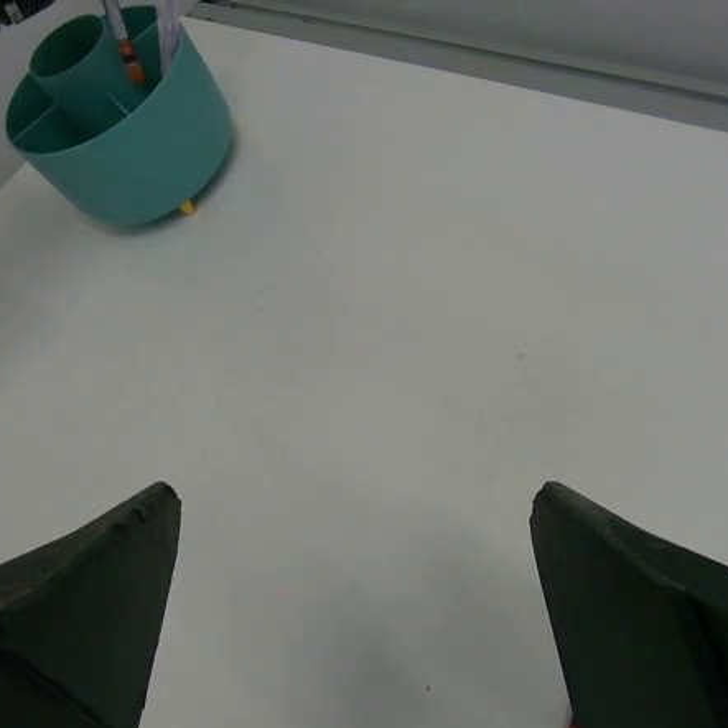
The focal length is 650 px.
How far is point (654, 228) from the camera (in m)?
0.36
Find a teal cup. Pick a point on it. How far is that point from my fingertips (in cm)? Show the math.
Where the fingertips would meet: at (355, 502), depth ≈ 14.9 cm
Teal cup: at (130, 149), depth ≈ 43.0 cm
Ahead = object depth − fingertip depth = 43.0 − 14.9 = 28.1 cm
Right of the fingertips ≈ -15.4 cm
Down from the fingertips ≈ -19.1 cm
Straight-line distance = √(ahead² + right² + down²) = √(28.1² + (-15.4)² + (-19.1)²) = 37.3 cm
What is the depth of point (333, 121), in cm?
49.6
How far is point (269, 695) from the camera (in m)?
0.32
